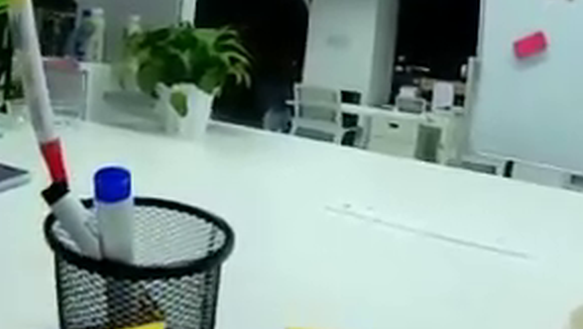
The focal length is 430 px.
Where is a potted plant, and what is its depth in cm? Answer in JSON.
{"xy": [186, 63], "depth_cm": 105.3}
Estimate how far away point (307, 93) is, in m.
3.659
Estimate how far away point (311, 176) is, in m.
0.795
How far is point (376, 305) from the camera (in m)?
0.317
